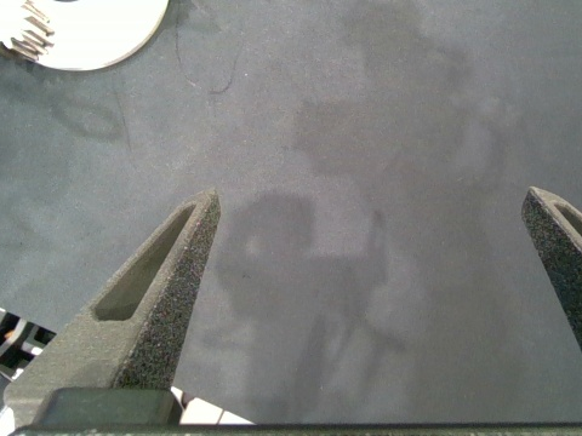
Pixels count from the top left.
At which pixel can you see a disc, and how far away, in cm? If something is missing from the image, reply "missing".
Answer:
[100, 30], 29cm
